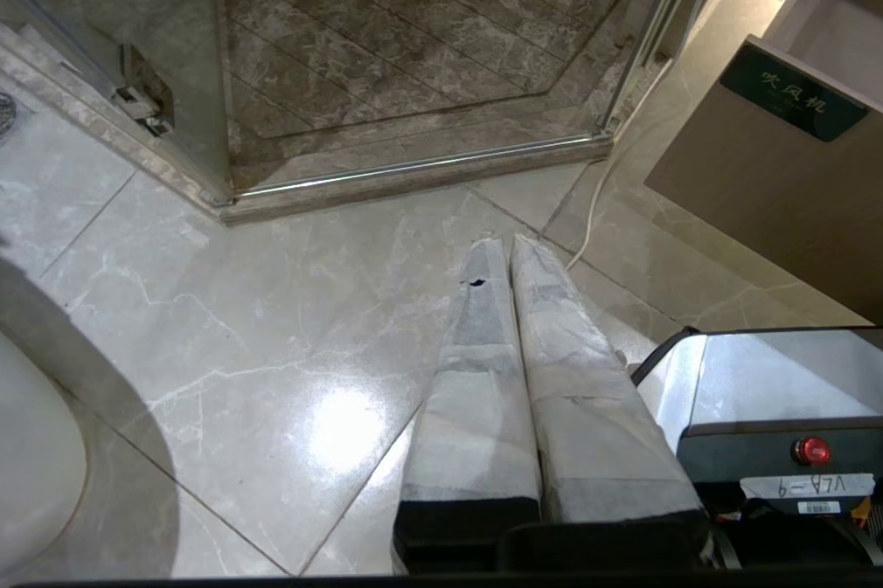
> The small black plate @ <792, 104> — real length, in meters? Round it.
around 0.10 m
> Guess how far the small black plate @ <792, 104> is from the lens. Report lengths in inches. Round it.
around 16 in
